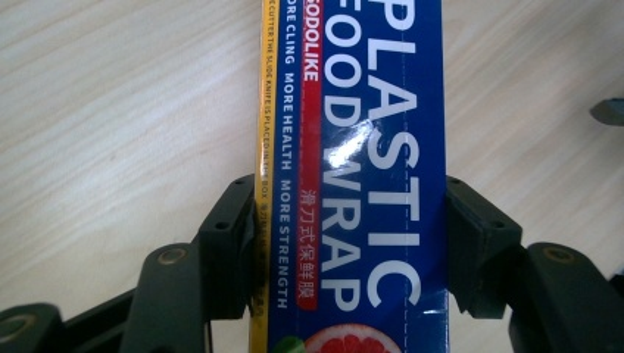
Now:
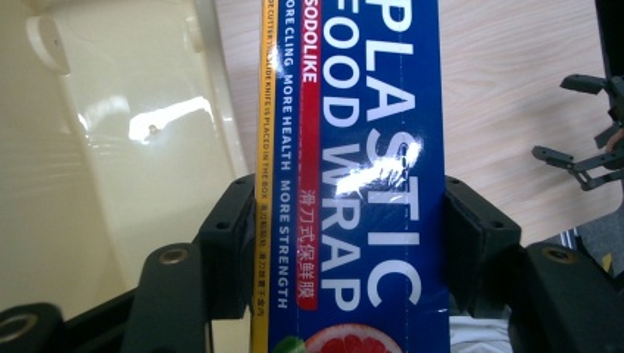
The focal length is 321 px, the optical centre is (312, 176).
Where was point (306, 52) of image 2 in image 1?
moved
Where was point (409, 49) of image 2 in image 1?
moved
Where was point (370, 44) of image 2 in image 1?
moved
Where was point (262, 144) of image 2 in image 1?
moved
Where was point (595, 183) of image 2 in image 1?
out of view
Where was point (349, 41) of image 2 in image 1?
moved
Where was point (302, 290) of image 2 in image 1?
moved
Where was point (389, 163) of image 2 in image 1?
moved
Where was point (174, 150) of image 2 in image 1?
out of view
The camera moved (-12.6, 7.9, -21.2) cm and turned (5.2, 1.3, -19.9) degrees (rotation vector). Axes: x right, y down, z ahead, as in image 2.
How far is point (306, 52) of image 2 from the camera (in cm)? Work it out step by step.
In image 1: it moved, so can't triangulate
Depth by eye ≈ 9.3 cm
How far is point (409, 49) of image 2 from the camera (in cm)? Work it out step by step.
In image 1: it moved, so can't triangulate
Depth by eye ≈ 9.7 cm
